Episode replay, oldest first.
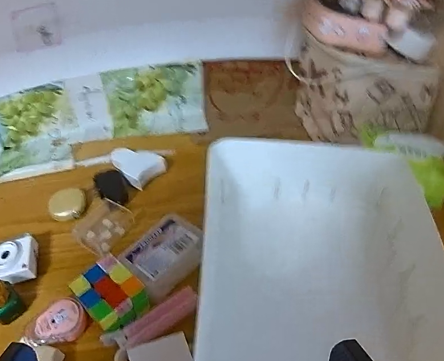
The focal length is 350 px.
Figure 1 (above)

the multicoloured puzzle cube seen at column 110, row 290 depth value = 29.8 cm.
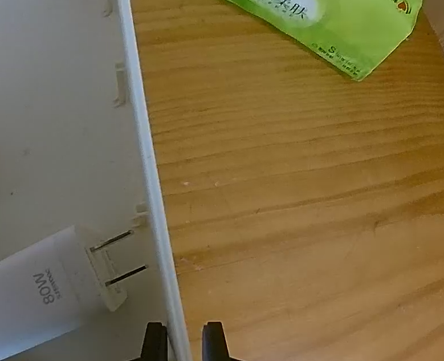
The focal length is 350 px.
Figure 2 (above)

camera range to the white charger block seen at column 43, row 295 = 9.4 cm.
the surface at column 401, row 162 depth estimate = 18.9 cm.
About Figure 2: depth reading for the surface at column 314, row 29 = 17.4 cm.
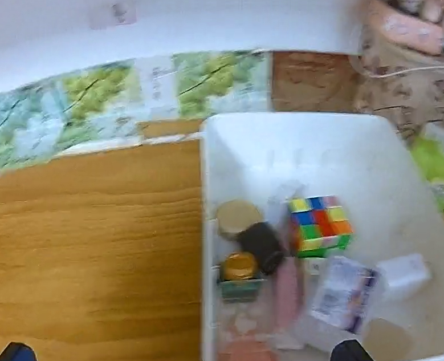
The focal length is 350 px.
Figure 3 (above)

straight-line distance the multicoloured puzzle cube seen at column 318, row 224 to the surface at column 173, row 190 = 20.0 cm.
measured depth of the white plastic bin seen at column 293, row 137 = 44.9 cm.
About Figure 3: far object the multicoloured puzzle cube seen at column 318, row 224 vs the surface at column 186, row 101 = The surface at column 186, row 101.
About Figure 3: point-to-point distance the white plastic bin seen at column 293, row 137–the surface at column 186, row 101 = 22.5 cm.
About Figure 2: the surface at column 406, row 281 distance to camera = 17.4 cm.
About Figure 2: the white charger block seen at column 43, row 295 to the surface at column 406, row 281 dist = 18.2 cm.
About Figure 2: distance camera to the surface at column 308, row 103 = 18.6 cm.
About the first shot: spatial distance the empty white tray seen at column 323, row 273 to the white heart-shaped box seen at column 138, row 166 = 27.5 cm.
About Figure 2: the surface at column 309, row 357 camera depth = 15.6 cm.
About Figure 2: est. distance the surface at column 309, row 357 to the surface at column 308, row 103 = 13.3 cm.
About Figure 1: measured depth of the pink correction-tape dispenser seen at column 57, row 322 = 30.7 cm.
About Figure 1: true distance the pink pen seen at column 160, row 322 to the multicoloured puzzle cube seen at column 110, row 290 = 5.7 cm.
